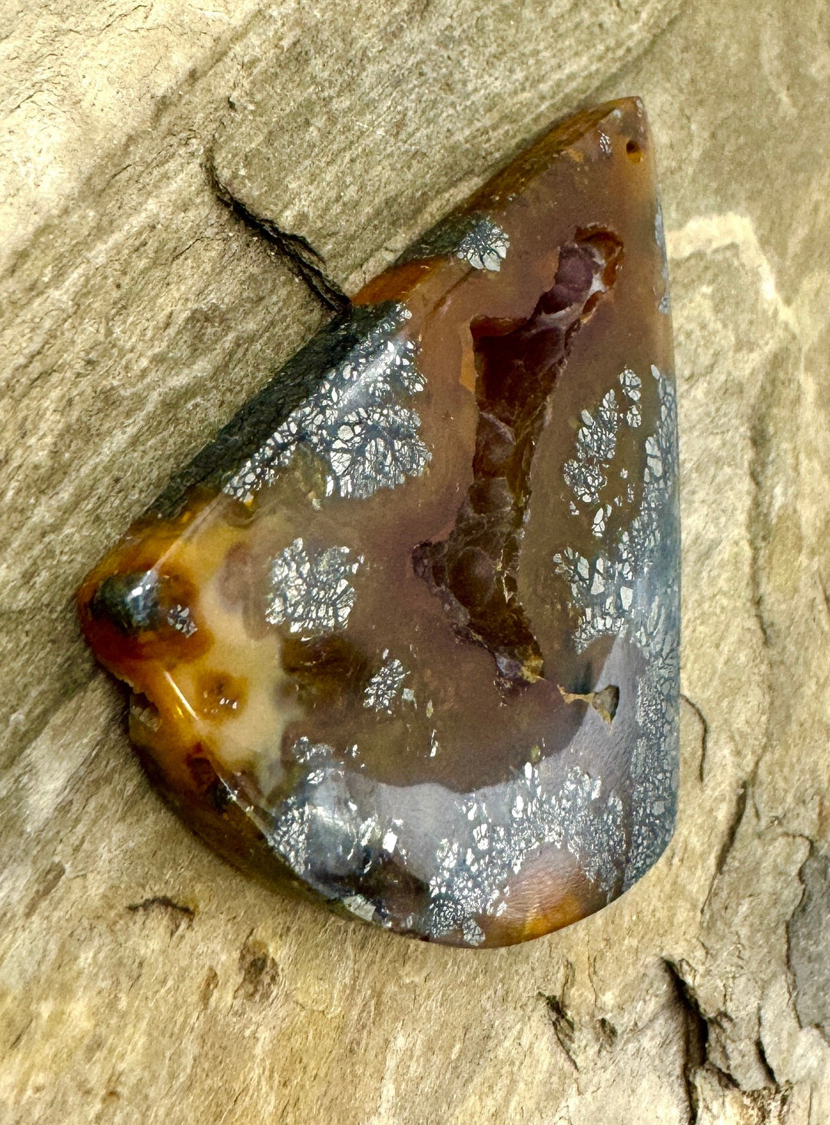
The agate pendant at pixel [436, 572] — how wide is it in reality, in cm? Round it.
3 centimeters

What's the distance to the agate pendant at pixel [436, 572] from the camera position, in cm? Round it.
9 centimeters

